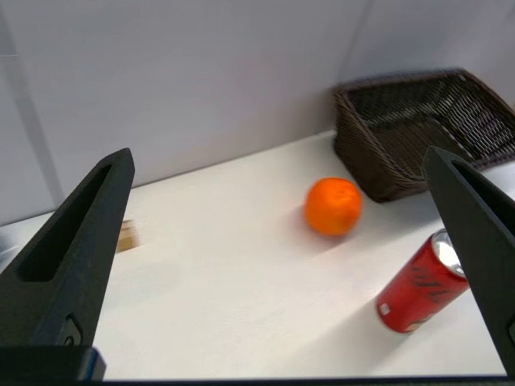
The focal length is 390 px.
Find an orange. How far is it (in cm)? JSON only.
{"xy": [332, 204], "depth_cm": 48.6}
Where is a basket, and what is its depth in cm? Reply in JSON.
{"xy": [407, 112], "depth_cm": 69.2}
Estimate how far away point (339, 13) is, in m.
0.474
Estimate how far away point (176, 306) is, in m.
0.437
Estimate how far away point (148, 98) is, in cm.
43.3
